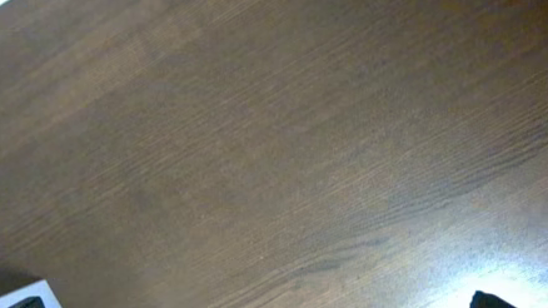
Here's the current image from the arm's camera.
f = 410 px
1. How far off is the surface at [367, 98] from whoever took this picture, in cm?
Around 41.7 cm
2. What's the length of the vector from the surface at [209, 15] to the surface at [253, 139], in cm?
Around 13.8 cm
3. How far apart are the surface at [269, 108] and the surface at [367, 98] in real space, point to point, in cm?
Around 9.8 cm
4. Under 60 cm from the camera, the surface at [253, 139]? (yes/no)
Yes
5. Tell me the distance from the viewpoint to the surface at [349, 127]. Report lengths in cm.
Around 41.5 cm
